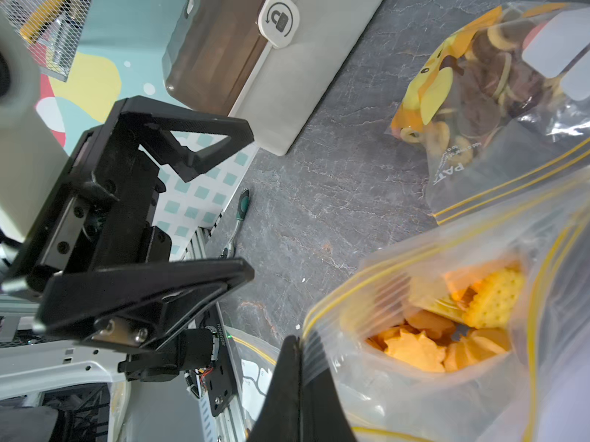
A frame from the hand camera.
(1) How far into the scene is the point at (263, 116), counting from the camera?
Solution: 15.5 inches
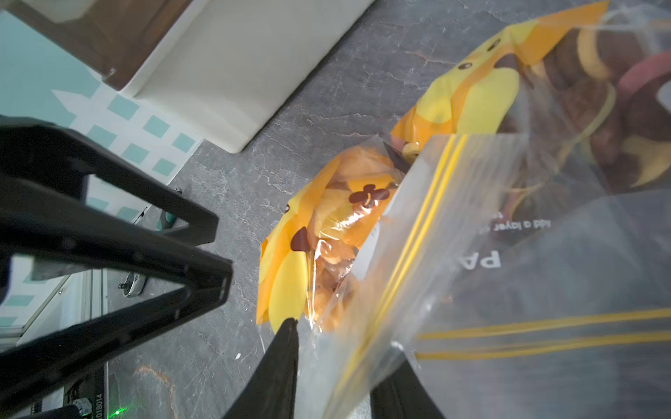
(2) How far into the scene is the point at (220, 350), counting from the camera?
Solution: 9.1 inches
